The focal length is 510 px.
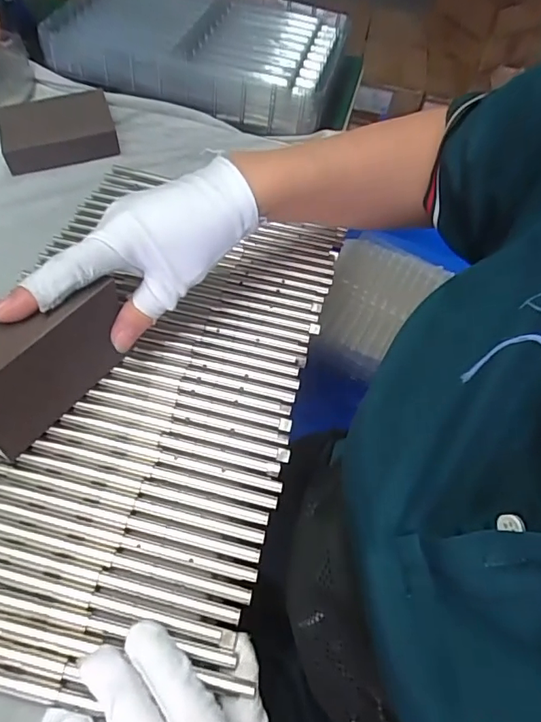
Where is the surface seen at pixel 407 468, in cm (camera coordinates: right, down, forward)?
(6.4, 5.1, 24.8)

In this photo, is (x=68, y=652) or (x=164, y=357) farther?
(x=164, y=357)

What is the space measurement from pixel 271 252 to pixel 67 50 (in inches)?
11.93

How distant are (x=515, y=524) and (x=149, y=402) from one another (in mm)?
205

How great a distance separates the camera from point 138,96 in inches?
19.11

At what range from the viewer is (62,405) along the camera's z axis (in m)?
0.301

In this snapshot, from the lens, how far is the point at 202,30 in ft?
1.609

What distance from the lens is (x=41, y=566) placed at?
0.257m

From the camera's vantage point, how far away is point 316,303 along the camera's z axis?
376 millimetres

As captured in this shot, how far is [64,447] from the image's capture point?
0.294m

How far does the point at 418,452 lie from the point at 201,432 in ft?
0.421

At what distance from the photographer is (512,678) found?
19.6 centimetres

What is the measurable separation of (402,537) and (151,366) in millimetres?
181

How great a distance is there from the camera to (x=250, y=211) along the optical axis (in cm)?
30.0

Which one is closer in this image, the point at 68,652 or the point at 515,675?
the point at 515,675

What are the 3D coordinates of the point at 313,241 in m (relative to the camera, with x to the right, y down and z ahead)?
(0.034, -0.097, 0.414)

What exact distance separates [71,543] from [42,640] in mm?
44

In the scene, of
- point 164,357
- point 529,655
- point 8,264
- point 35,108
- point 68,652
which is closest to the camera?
point 529,655

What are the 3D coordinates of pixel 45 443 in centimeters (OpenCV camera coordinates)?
(-13.1, 4.8, 29.3)

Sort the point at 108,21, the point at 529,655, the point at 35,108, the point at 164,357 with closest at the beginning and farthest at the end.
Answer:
1. the point at 529,655
2. the point at 164,357
3. the point at 35,108
4. the point at 108,21

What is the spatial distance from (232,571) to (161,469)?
6.8 centimetres

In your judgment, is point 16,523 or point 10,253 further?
point 10,253

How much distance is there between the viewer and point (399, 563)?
24.2cm
